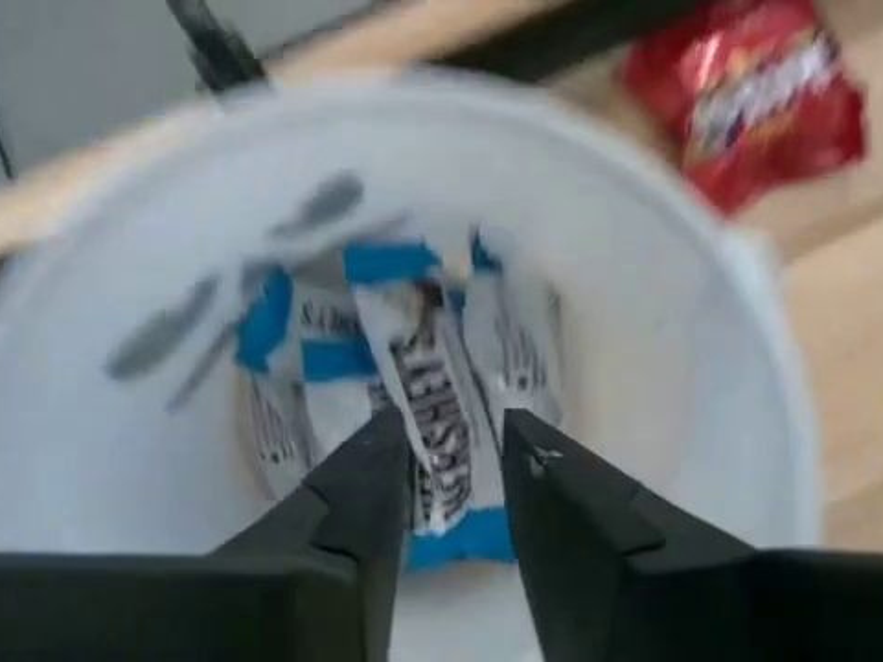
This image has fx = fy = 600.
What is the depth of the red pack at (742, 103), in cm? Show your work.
Actual span: about 6.0 cm
Opposite edges: (678, 140), (837, 51)
Apparent span = sqrt((837 - 678)^2 + (140 - 51)^2) = 182 px
Distance = focal length * actual span / apparent span = 600 * 6.0 / 182 = 19.8 cm
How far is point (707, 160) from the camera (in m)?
0.20
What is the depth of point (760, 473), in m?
0.11
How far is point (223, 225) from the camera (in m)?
0.12
